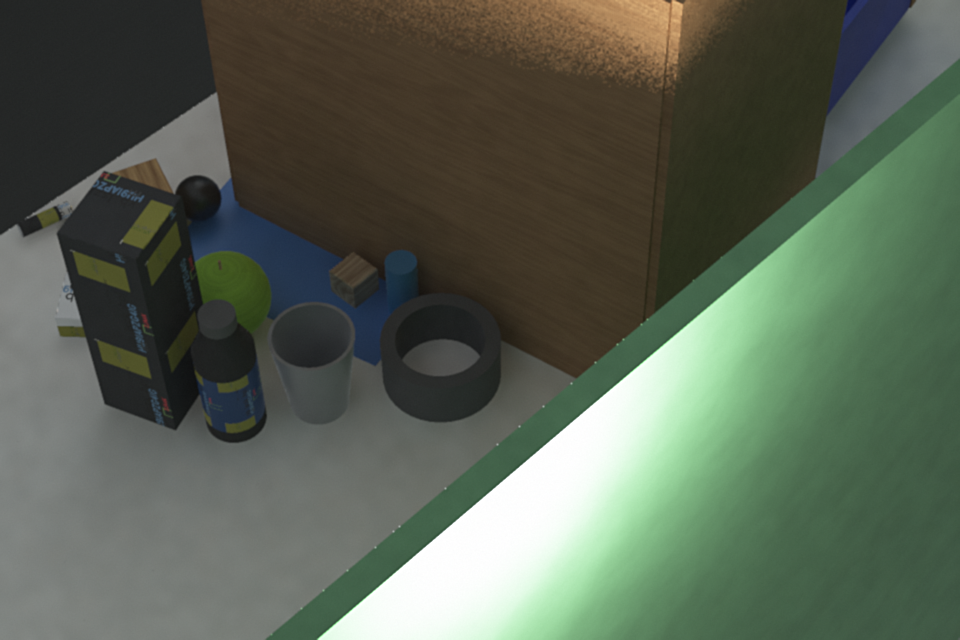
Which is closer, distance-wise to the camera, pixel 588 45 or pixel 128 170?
pixel 588 45

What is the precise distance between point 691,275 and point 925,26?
50.9cm

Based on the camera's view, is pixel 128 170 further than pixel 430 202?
Yes

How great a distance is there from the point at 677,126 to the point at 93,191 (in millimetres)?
455

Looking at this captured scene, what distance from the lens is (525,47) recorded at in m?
1.373

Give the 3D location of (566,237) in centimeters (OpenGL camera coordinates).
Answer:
(6.8, 6.5, -150.2)

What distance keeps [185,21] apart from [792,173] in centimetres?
88.9

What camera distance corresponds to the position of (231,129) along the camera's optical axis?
1.678 metres

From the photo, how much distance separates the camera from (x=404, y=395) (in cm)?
159.4

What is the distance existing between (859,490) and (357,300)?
46.2 centimetres

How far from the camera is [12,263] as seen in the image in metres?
1.724

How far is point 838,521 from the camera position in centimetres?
163.4

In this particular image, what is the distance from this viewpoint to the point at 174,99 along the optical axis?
2.343 m

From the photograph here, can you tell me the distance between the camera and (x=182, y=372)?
158.0cm

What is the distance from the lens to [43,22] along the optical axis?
6.906 ft

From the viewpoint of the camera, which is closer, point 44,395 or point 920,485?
point 44,395

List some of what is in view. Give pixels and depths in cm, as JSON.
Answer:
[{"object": "battery", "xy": [44, 219], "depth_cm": 174.0}, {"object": "ball", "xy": [199, 197], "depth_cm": 171.8}]

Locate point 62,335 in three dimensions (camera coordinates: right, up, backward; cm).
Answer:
(-36.4, -1.4, -166.8)
